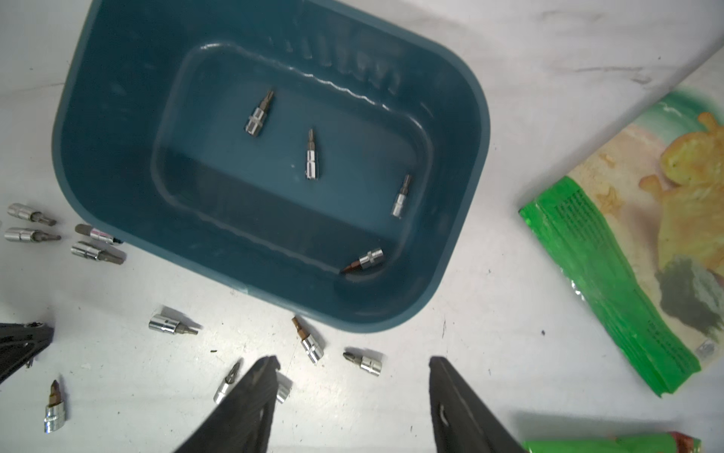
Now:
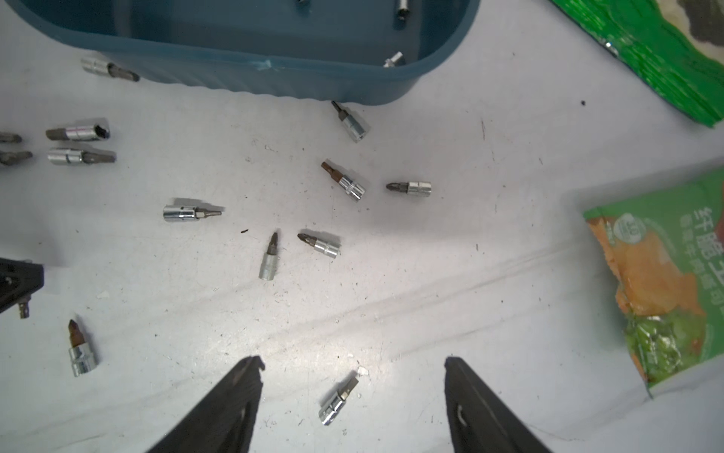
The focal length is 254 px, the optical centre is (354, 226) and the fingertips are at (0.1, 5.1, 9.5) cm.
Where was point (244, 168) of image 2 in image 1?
[228, 298]
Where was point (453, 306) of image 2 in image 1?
out of view
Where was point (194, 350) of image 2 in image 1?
[146, 435]
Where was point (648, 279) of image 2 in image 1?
out of view
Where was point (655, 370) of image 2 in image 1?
out of view
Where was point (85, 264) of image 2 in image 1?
[78, 336]
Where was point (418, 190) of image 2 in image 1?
[369, 368]
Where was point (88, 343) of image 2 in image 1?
[62, 403]
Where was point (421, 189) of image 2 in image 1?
[372, 368]
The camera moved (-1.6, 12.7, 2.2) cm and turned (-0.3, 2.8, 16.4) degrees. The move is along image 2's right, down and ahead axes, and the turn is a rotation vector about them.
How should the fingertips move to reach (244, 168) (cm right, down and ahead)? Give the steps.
Match in image 1: (228, 298)
Lens distortion: small
Without the rotation = (228, 298) rotated by (0.3, -2.8, -16.4) degrees = (239, 333)
Shift in y = 333 − 168 = 165 px
Pixels from centre = 333 − 226 = 107 px
Depth = (focal length × move down − pixels from centre × move ahead) / shift = (254 × 12.7 − 107 × 2.2) / 165 = (3225.8 − 235.4) / 165 = 2990.4 / 165 = 18.1 cm
Right of the camera ≈ -7.9 cm
Down from the camera ≈ -3.9 cm
Offset = (right, down, depth) − fingertips = (-7.9, -3.9, 18.1) − (0.1, 5.1, 9.5) = (-8.0, -9.0, 8.6) cm
Between the fingers? no
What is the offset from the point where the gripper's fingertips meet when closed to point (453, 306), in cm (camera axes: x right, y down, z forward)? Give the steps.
Match in image 1: out of view, so can't triangulate
Estimated depth ≈ 20.2 cm
Right of the camera ≈ 7.9 cm
Down from the camera ≈ 5.9 cm
Offset = (right, down, depth) − fingertips = (7.9, 5.9, 20.2) − (0.1, 5.1, 9.5) = (7.8, 0.8, 10.7) cm
Between the fingers? no
